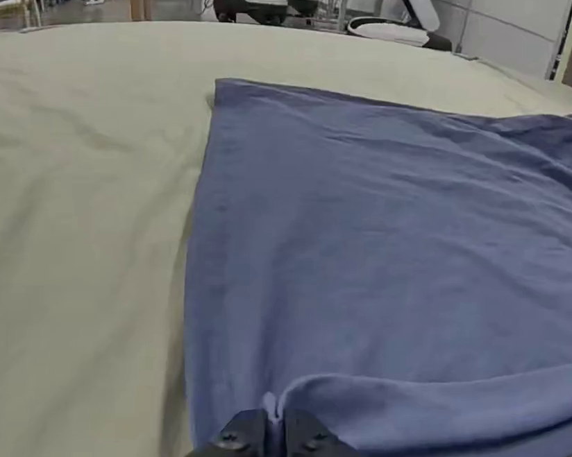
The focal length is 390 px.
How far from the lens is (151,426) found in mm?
133

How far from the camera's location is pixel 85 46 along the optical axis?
26.10 inches

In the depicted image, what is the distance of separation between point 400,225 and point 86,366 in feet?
0.66

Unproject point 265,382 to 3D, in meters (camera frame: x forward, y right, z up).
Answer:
(0.154, -0.008, -0.063)

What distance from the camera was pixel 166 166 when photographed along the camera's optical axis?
0.29 meters

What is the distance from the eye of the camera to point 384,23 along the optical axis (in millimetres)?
2424

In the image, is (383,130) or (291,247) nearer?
(291,247)

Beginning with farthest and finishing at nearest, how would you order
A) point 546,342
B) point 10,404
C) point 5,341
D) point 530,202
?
point 530,202 → point 546,342 → point 5,341 → point 10,404

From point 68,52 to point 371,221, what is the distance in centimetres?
68.3

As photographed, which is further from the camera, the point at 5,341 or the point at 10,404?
the point at 5,341

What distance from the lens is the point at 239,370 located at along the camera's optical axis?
156 mm

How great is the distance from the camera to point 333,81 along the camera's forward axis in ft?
1.79

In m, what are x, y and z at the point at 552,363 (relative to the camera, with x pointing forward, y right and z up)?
(0.169, 0.141, -0.069)

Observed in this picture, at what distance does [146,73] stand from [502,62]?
10.277ft

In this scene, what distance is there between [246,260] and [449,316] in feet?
0.36

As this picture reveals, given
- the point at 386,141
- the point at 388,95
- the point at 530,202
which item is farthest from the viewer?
the point at 388,95

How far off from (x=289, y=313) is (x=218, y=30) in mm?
852

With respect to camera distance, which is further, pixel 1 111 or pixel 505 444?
pixel 1 111

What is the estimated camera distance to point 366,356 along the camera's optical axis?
0.17 metres

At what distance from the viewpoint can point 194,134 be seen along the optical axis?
0.34m

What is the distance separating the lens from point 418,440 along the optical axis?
0.13 m

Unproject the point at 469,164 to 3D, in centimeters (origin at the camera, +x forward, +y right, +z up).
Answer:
(35.2, 17.7, 6.2)

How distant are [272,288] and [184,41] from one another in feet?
2.27
